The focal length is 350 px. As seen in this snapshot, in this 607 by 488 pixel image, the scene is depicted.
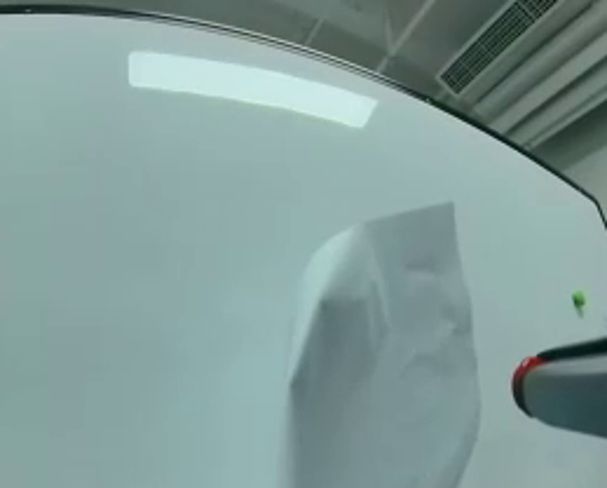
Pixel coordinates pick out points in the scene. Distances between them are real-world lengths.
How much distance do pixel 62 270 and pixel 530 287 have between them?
0.51 m

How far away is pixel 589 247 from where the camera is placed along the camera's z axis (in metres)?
0.60

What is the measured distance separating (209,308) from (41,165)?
0.575ft

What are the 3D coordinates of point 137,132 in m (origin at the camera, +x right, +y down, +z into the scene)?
(-0.137, -0.100, 0.291)

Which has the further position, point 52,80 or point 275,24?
point 275,24

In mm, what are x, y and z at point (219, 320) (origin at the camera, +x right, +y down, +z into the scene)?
(-58, 51, 234)

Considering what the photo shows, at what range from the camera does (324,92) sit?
0.43m

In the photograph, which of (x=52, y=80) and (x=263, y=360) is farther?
(x=52, y=80)

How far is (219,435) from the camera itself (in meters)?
0.19

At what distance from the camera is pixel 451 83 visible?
6.226ft

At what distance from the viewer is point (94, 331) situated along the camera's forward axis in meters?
0.20

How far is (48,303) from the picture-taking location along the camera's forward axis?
0.631 ft

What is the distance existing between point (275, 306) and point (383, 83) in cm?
38.7

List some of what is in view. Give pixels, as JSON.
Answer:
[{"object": "paper", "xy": [380, 392]}]

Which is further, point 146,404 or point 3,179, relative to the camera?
point 3,179

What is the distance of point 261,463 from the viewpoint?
7.61 inches

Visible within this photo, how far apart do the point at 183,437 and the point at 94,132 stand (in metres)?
0.25

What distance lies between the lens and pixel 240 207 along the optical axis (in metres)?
0.29
